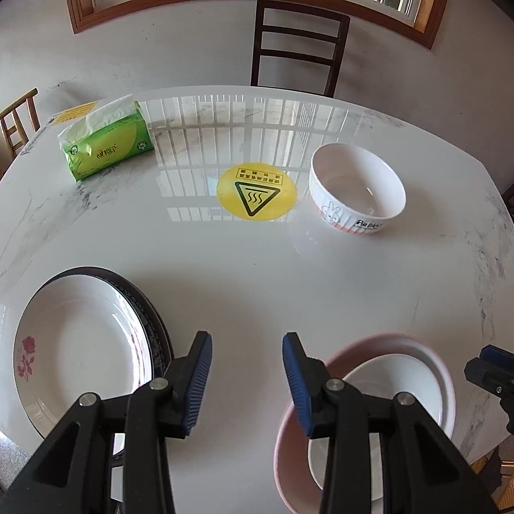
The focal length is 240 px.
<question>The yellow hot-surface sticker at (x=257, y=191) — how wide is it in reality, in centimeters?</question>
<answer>10.0 centimeters</answer>
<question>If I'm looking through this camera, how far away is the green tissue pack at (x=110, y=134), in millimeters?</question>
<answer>259 millimeters</answer>
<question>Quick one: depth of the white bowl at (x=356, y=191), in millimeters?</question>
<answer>279 millimeters</answer>
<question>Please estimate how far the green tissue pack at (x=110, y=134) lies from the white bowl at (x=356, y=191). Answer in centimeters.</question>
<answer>34.5 centimeters</answer>
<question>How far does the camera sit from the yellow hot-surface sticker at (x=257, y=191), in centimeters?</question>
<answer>28.8 centimeters</answer>
